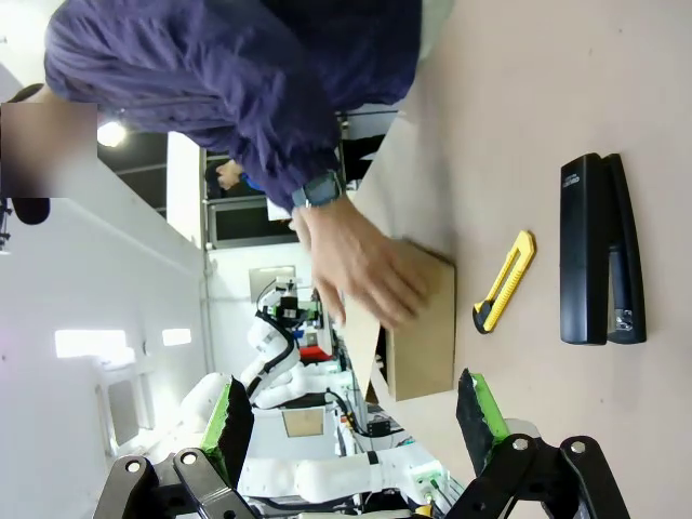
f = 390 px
Measured from the camera, the point at 524,198 is 32 centimetres away.
A straight line from the point at 271,440 to the point at 220,209 would be 381 centimetres long.
Seen from the camera, of the point at 271,440 and the point at 220,209 the further one is the point at 220,209.
